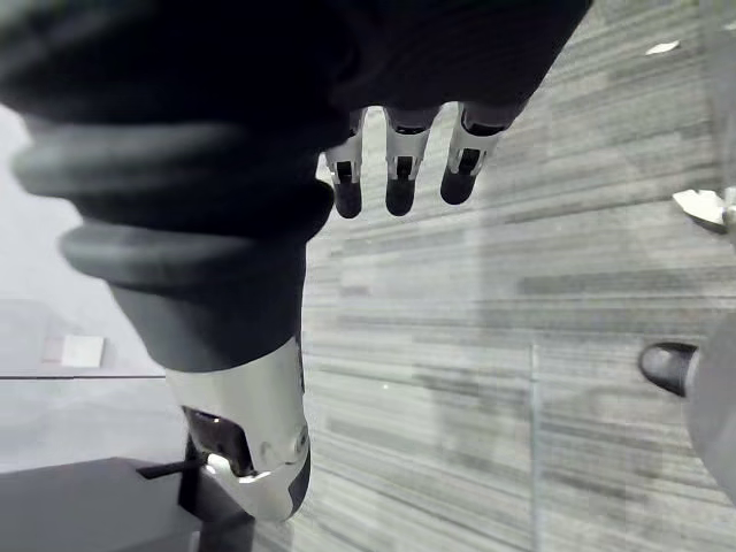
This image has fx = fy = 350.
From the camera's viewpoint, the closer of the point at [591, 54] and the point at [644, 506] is the point at [644, 506].
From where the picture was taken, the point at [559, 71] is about 24.4 in away.
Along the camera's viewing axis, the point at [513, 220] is 24.5 in out.
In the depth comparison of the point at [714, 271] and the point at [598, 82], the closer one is the point at [714, 271].
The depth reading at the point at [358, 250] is 33.1 in.
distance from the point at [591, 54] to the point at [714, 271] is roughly 16.3 in
